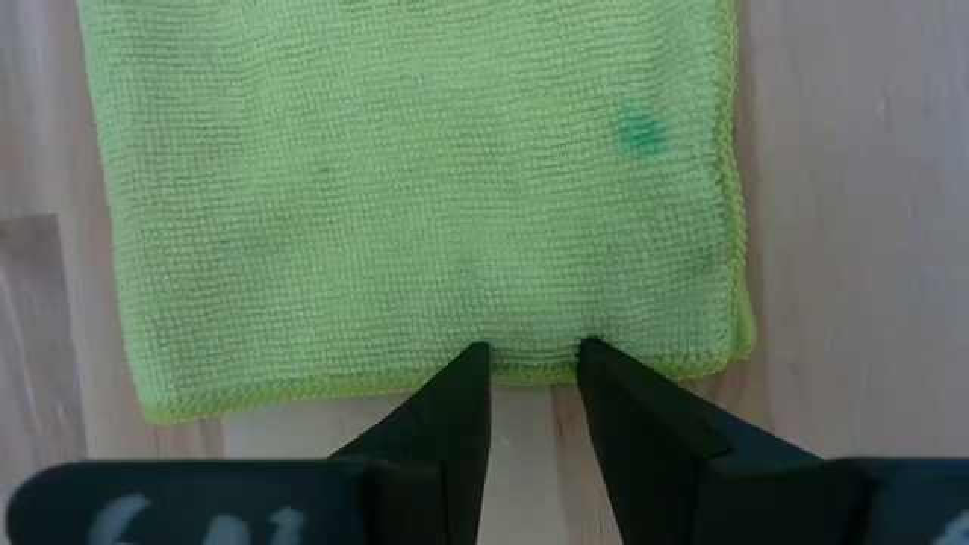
Looking down the gripper's axis, the fingertips are behind the lime green towel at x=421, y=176 by one centimetre.
On the wrist cam picture, the lime green towel is away from where the fingers aim, vertically, by four centimetres up.
From the hand's current position, the lime green towel is to the left.
